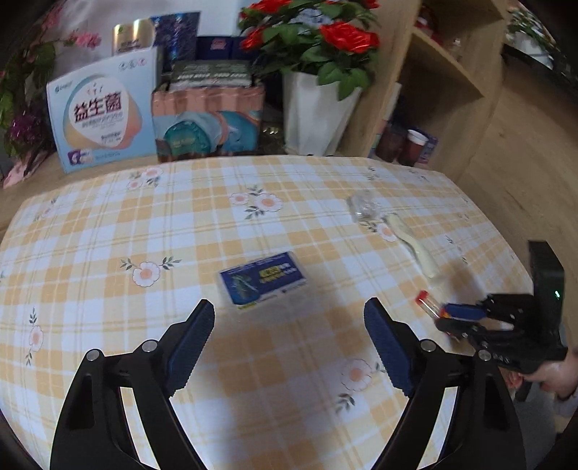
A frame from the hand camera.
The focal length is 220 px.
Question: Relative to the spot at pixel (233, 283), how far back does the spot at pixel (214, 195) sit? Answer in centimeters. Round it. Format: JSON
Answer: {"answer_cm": 11}

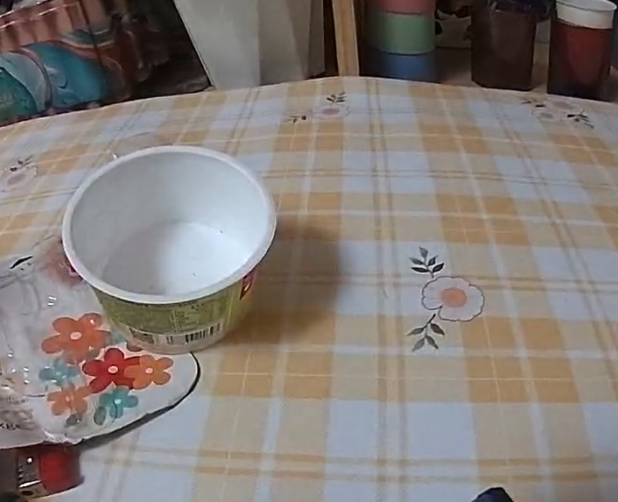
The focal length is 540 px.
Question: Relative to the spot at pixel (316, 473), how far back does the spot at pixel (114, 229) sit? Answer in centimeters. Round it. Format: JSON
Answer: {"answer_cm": 4}

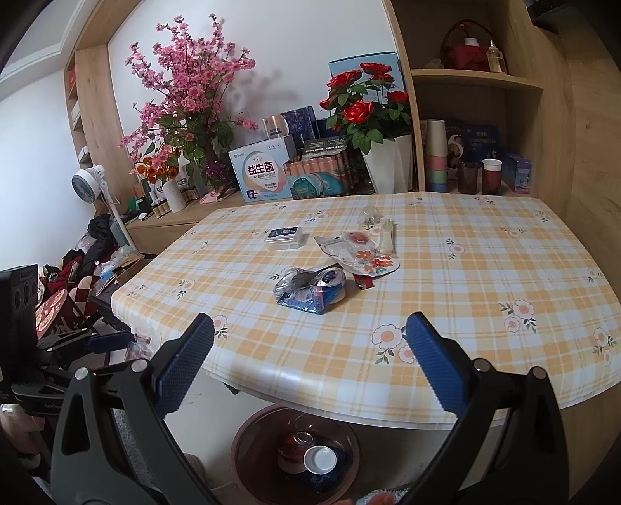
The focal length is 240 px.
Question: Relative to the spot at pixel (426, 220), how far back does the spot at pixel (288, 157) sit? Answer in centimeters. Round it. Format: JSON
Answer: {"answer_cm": 32}

